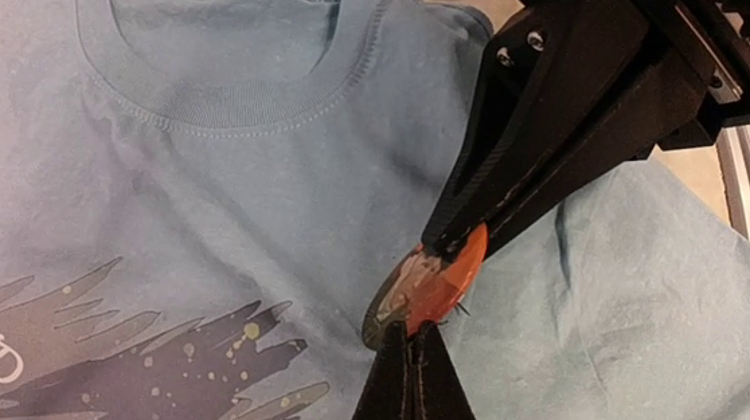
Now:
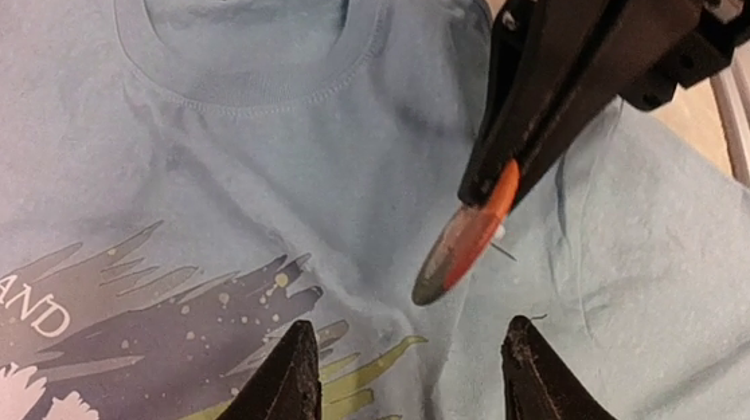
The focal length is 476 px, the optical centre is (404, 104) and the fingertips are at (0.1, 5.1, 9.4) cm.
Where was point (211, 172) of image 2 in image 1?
[175, 202]
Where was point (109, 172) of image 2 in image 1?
[63, 195]
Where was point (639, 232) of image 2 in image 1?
[636, 283]
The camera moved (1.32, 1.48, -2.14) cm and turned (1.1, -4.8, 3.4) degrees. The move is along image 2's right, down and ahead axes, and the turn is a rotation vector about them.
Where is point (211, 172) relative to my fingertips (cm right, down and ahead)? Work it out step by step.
Same point in image 1: (175, 202)
Lens distortion: too large to triangulate
Depth: about 17.8 cm
Right of the camera: about -7.7 cm
Down from the camera: about 2.7 cm
Offset = (right, down, depth) - fingertips = (-7.7, 2.7, 17.8) - (0.1, 5.1, 9.4) = (-7.8, -2.4, 8.4) cm
Between the fingers? no
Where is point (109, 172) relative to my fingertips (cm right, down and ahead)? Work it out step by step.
Same point in image 1: (63, 195)
Lens distortion: too large to triangulate
Depth: about 17.3 cm
Right of the camera: about -12.5 cm
Down from the camera: about 2.9 cm
Offset = (right, down, depth) - fingertips = (-12.5, 2.9, 17.3) - (0.1, 5.1, 9.4) = (-12.6, -2.2, 7.9) cm
Between the fingers? no
